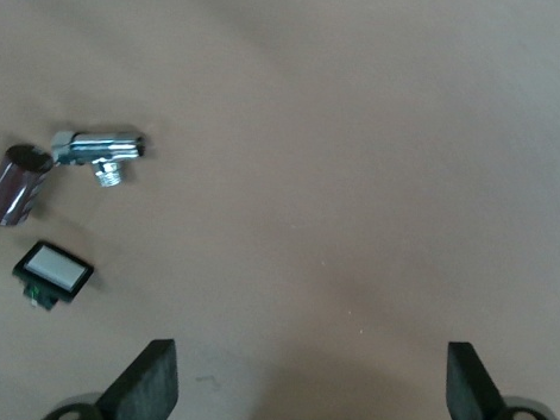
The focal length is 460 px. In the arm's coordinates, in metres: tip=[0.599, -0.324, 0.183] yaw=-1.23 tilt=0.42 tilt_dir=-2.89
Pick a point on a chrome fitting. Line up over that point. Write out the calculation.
Chrome fitting: at (101, 151)
Spot straight below the gripper: (334, 151)
Offset right in the picture ≈ -0.158 m
Offset up in the picture ≈ 0.008 m
Picture right, in the arm's axes = (cos(yaw), sin(yaw)) = (cos(-1.23), sin(-1.23)) = (0.334, -0.942)
Picture up, in the arm's axes = (-sin(yaw), cos(yaw)) = (0.942, 0.334)
Move = offset right · picture right + offset up · picture up = -0.158 · (0.334, -0.942) + 0.008 · (0.942, 0.334) = (-0.045, 0.152) m
New position = tip + move = (0.599, -0.324) + (-0.045, 0.152) = (0.554, -0.172) m
Distance to move = √((-0.045)² + 0.152²) = 0.159 m
Already lined up (within 0.02 m)? 0.159 ≥ 0.02, so no
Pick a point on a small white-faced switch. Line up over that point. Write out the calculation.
Small white-faced switch: at (52, 273)
Spot straight below the gripper: (334, 151)
Offset right in the picture ≈ -0.229 m
Offset up in the picture ≈ -0.098 m
Picture right, in the arm's axes = (cos(yaw), sin(yaw)) = (cos(-1.23), sin(-1.23)) = (0.334, -0.942)
Picture up, in the arm's axes = (-sin(yaw), cos(yaw)) = (0.942, 0.334)
Move = offset right · picture right + offset up · picture up = -0.229 · (0.334, -0.942) + (-0.098) · (0.942, 0.334) = (-0.169, 0.183) m
New position = tip + move = (0.599, -0.324) + (-0.169, 0.183) = (0.430, -0.141) m
Distance to move = √((-0.169)² + 0.183²) = 0.249 m
Already lined up (within 0.02 m)? 0.249 ≥ 0.02, so no
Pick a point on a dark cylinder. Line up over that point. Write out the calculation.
Dark cylinder: at (14, 183)
Spot straight below the gripper: (334, 151)
Offset right in the picture ≈ -0.227 m
Offset up in the picture ≈ -0.015 m
Picture right, in the arm's axes = (cos(yaw), sin(yaw)) = (cos(-1.23), sin(-1.23)) = (0.334, -0.942)
Picture up, in the arm's axes = (-sin(yaw), cos(yaw)) = (0.942, 0.334)
Move = offset right · picture right + offset up · picture up = -0.227 · (0.334, -0.942) + (-0.015) · (0.942, 0.334) = (-0.090, 0.209) m
New position = tip + move = (0.599, -0.324) + (-0.090, 0.209) = (0.509, -0.115) m
Distance to move = √((-0.090)² + 0.209²) = 0.228 m
Already lined up (within 0.02 m)? 0.228 ≥ 0.02, so no
